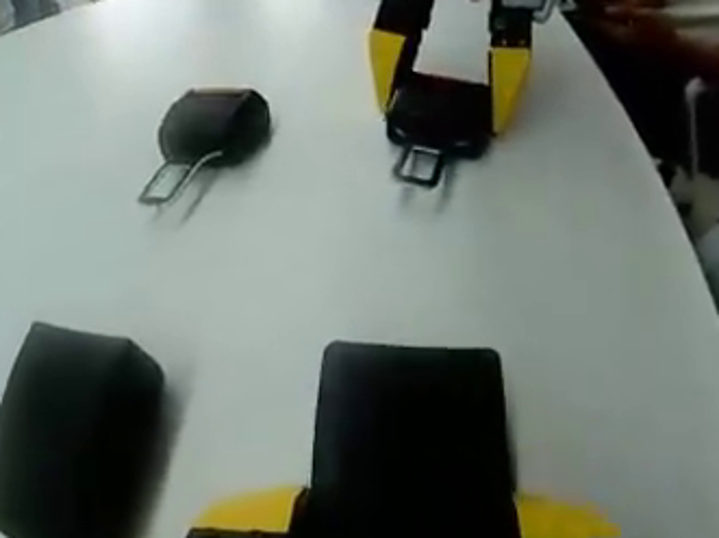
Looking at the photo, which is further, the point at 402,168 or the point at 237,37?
the point at 237,37

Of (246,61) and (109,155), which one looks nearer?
(109,155)

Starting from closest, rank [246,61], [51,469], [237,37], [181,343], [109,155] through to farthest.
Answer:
[51,469]
[181,343]
[109,155]
[246,61]
[237,37]

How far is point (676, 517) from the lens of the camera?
0.106 metres

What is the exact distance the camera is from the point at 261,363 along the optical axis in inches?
6.07

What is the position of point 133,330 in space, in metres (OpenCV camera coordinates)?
(-0.089, 0.024, 0.164)

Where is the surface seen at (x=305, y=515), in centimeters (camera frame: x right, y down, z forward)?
(-1.3, 5.6, 9.3)

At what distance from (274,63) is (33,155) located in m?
0.190

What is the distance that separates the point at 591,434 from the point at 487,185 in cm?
12.6

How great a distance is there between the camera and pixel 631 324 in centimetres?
15.7

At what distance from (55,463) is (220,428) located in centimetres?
5.6

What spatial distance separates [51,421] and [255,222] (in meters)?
0.121

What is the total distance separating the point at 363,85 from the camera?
280mm

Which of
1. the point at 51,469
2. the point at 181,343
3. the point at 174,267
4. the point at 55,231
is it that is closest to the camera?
the point at 51,469

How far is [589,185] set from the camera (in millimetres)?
211

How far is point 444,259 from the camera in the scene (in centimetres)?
18.1

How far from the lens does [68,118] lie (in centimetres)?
29.0

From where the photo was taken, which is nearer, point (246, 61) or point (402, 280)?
point (402, 280)

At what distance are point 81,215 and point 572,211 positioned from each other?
24.9cm

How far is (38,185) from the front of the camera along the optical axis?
236 mm

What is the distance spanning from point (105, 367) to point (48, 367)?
0.022 m

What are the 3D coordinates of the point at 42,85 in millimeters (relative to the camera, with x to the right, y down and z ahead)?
(-319, -182, 350)

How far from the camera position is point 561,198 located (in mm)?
205
